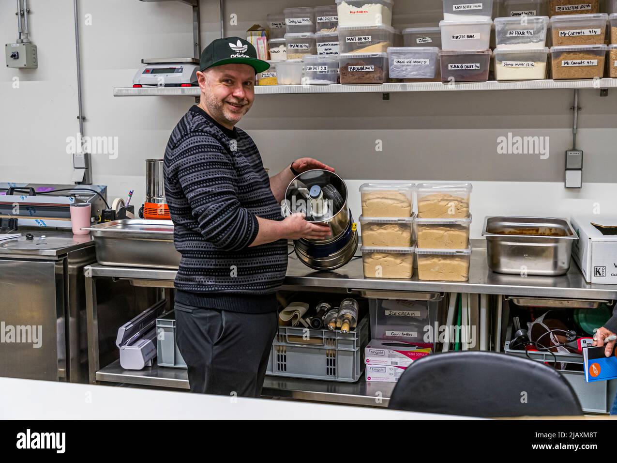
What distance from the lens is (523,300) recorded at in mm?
2391

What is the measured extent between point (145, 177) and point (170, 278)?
0.94 m

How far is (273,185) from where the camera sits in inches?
101

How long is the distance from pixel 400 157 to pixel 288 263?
849 mm

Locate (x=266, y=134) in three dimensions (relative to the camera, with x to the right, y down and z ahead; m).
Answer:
(-0.22, -0.51, 3.25)

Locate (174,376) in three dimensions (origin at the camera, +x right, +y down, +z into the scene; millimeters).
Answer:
(-609, 659, 2783)

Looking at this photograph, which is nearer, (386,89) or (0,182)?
(386,89)

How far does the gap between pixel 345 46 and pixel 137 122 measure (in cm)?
138

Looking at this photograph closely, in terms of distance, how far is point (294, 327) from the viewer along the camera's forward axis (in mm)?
2646

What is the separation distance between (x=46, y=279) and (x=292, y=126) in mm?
1410

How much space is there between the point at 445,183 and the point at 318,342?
40.5 inches

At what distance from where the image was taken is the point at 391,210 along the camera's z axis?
7.97ft

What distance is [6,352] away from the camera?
283 cm

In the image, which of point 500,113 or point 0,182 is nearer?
point 500,113

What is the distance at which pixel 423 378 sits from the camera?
140cm

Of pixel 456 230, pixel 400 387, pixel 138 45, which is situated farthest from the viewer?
pixel 138 45

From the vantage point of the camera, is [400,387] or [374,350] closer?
[400,387]

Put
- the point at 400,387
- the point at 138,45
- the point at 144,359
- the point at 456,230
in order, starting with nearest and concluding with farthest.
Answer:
the point at 400,387 < the point at 456,230 < the point at 144,359 < the point at 138,45

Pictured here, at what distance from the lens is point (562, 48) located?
7.97 ft

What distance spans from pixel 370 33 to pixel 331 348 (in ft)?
4.44

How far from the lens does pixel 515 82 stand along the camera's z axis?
2.48 m

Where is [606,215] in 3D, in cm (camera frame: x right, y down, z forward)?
(139, -8, 286)

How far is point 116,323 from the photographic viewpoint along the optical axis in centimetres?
301
